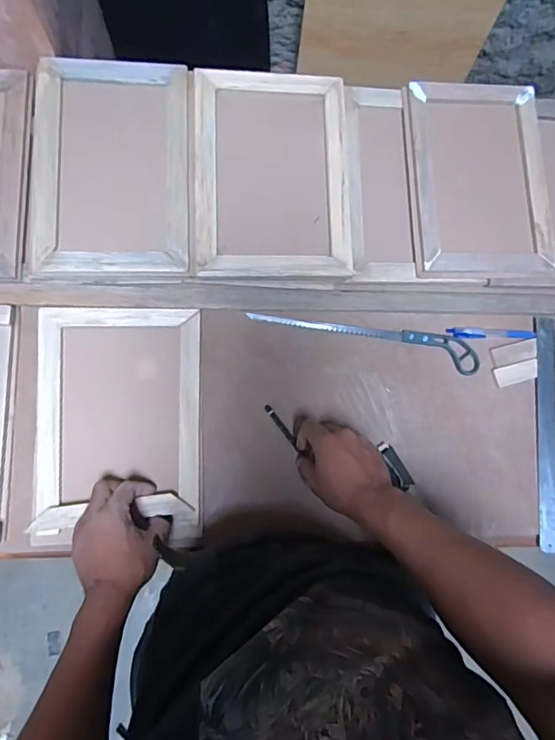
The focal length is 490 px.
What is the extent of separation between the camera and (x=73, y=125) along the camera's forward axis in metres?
0.671

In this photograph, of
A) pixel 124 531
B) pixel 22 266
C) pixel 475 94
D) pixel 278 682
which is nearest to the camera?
pixel 278 682

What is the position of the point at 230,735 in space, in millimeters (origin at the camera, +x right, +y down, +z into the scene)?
(-27, 215, 285)

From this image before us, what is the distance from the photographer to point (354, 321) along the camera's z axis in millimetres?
691

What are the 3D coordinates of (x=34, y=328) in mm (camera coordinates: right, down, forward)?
(-318, -54, 652)

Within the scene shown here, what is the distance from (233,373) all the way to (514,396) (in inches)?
15.72

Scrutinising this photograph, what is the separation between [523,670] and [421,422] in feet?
1.172

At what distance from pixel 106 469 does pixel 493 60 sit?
105.7 cm

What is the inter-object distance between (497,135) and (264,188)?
1.186ft

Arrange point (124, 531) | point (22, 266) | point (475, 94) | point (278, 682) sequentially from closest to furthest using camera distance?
point (278, 682), point (124, 531), point (22, 266), point (475, 94)

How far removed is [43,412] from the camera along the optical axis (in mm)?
625

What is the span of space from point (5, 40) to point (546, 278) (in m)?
0.804

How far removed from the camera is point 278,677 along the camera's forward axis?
325 mm

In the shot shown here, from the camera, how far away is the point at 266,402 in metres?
0.664

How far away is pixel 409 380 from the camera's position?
0.684m

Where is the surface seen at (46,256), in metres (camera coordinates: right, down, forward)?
(-0.291, -0.142, 0.628)

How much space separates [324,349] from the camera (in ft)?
2.249

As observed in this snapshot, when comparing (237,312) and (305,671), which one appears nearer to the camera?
(305,671)

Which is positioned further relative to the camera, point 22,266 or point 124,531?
point 22,266

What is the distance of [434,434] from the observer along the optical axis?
0.669 metres

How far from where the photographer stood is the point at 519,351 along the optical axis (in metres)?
0.696

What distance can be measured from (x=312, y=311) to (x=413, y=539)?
34.1 cm

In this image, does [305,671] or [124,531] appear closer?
[305,671]
